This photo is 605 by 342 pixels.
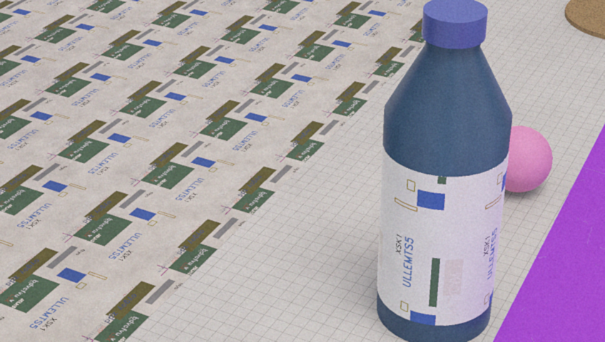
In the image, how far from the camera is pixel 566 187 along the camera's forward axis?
687 mm

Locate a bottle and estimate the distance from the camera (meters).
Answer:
(443,182), 0.501 meters

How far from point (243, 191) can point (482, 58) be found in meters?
1.866

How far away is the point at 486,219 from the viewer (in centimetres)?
52.0

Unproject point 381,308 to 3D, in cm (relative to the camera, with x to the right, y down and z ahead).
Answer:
(4.3, 7.5, 57.0)

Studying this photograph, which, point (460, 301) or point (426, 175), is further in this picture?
point (460, 301)

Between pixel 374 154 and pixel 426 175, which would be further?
pixel 374 154

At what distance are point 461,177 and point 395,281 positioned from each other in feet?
0.252

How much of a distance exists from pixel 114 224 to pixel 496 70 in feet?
5.013

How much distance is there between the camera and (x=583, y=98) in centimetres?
79.0

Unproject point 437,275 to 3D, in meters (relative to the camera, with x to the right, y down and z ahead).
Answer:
(0.068, 0.053, 0.531)

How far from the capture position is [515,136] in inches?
26.00

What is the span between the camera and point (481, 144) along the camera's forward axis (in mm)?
493

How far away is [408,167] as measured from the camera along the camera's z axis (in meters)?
0.506

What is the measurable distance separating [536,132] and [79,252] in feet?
5.309

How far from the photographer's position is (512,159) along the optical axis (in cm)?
65.6

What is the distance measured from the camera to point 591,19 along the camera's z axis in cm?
90.2

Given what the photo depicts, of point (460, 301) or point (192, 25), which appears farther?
point (192, 25)
